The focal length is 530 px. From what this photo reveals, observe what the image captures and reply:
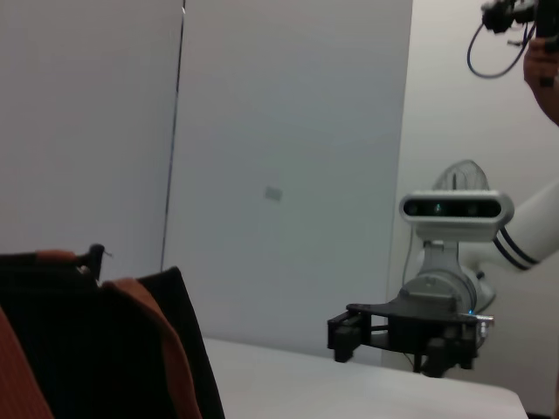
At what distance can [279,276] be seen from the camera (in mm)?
929

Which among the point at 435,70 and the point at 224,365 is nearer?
the point at 224,365

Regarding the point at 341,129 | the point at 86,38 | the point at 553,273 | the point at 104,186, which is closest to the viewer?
the point at 86,38

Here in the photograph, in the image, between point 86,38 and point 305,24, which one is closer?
point 86,38

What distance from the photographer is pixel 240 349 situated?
3.017 ft

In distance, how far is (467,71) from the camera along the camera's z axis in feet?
6.789

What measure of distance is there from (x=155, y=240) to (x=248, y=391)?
1.119ft

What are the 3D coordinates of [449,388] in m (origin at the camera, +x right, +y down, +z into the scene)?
(0.262, 0.265, 0.801)

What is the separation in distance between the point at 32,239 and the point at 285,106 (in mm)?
449

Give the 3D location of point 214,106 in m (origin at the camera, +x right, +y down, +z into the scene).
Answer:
(-0.104, -0.187, 0.941)

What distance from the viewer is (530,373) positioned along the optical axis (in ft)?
6.582

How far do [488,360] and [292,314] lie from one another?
54.57 inches

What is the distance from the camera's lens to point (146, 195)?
900 millimetres

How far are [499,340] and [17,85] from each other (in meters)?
1.906

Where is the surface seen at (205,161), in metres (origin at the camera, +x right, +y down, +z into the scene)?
(-0.121, -0.091, 0.950)

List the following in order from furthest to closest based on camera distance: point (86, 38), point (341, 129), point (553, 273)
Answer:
point (553, 273), point (341, 129), point (86, 38)

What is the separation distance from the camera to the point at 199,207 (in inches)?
37.66

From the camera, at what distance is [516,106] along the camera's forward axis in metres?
2.047

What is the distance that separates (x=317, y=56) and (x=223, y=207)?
0.304 meters

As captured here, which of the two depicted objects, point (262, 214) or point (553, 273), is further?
point (553, 273)

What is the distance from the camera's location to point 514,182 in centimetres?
206.0

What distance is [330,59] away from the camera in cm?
87.1

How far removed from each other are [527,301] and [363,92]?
1.495m
